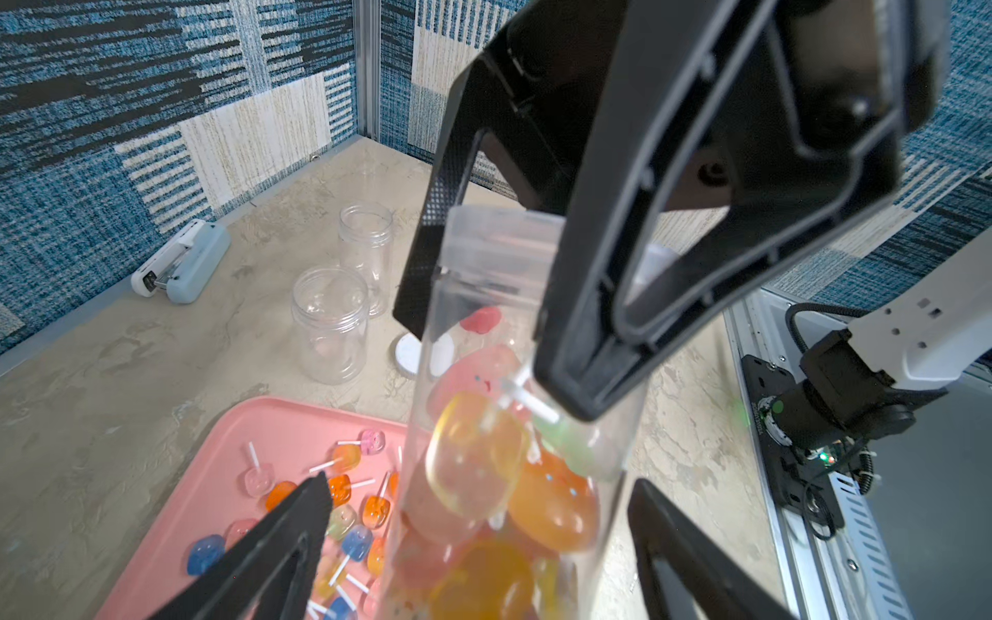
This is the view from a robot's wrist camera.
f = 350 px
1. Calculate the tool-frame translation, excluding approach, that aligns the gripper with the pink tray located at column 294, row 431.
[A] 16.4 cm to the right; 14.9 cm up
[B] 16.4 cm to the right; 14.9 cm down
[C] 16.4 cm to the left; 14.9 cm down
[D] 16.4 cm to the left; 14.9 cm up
C
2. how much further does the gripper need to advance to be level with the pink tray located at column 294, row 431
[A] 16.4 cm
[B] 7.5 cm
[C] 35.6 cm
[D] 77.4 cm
A
